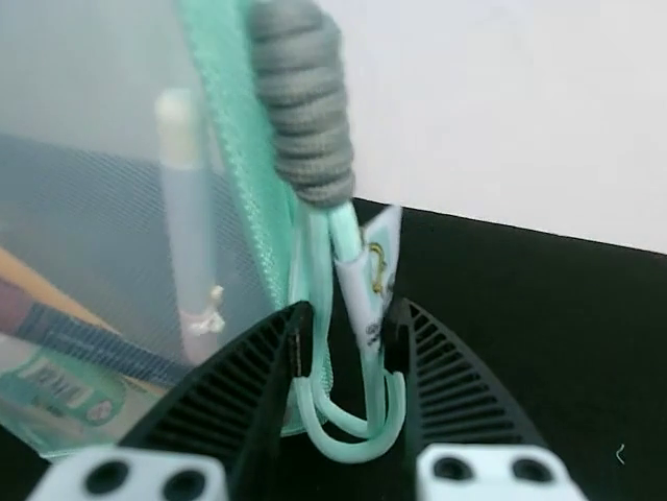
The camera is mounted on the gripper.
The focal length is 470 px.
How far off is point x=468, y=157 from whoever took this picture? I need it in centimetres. Point x=468, y=157 sits about 31.5 cm away.
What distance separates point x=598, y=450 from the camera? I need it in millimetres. Close to 207 mm.
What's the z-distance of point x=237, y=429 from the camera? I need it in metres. Approximately 0.089 m.
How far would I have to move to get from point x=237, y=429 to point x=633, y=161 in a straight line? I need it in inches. About 11.7 in apart.
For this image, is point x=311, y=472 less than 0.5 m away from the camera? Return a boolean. True
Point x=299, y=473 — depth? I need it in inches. Somewhere near 8.1 in.
